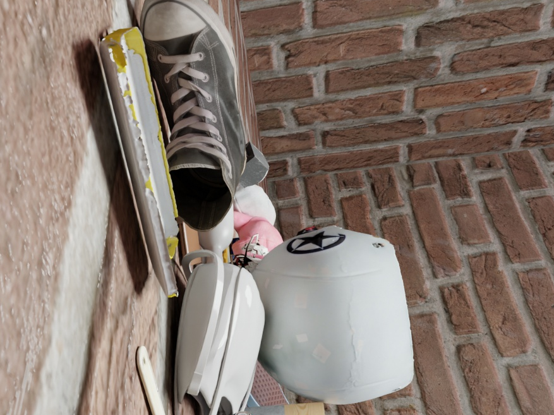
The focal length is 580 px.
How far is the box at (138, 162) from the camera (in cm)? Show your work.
Opposite edges: (116, 29), (174, 296)
Physical span ≈ 22.8 cm
Span in the image = √((174 − 116)² + (296 − 29)²) = 273 px
Distance from the camera = focal length × physical span ÷ span in the image = 580 × 22.8 ÷ 273 = 48.4 cm
